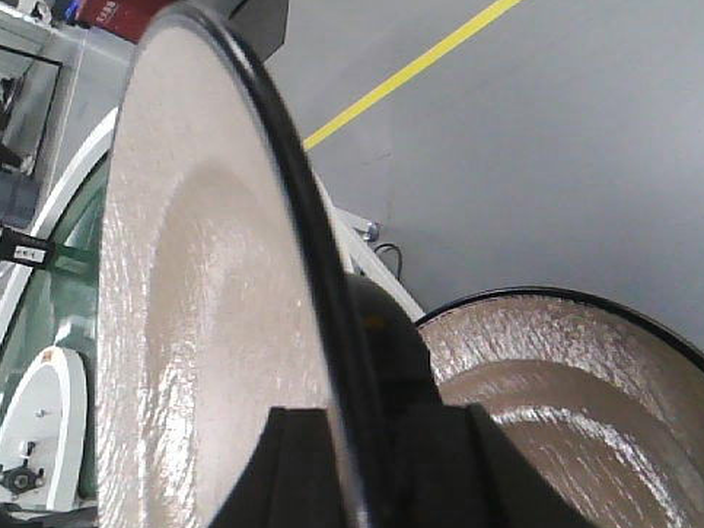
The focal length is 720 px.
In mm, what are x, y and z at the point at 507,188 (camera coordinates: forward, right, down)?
(1668, 362, -174)

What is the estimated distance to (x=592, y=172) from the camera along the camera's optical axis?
4.880 feet

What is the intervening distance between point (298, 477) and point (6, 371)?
2.068 m

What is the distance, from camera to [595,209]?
1.459 meters

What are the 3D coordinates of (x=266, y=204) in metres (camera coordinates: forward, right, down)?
(0.178, -0.021, -0.014)

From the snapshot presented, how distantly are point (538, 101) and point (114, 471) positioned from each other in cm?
156.7

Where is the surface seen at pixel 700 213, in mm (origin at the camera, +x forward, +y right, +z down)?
(1276, 619, -89)

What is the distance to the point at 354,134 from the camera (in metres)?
2.275

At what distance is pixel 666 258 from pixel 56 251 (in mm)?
1418

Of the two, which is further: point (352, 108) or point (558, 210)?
point (352, 108)

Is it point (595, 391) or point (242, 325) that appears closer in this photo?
point (242, 325)

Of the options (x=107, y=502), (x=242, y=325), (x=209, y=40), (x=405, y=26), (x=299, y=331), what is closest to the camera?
(x=209, y=40)

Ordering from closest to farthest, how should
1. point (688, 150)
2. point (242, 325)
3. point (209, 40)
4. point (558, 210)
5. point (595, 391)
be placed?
point (209, 40)
point (242, 325)
point (595, 391)
point (688, 150)
point (558, 210)

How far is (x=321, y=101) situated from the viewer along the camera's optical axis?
2.495 m

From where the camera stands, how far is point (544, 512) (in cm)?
8.4

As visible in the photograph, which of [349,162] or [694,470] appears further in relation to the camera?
[349,162]

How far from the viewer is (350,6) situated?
2.481 meters

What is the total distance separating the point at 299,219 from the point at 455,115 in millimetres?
1843

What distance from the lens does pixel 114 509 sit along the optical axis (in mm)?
246

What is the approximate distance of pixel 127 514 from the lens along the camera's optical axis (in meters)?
0.241

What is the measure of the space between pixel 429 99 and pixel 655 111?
2.381 feet

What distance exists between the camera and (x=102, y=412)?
259 mm

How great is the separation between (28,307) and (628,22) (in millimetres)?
1607
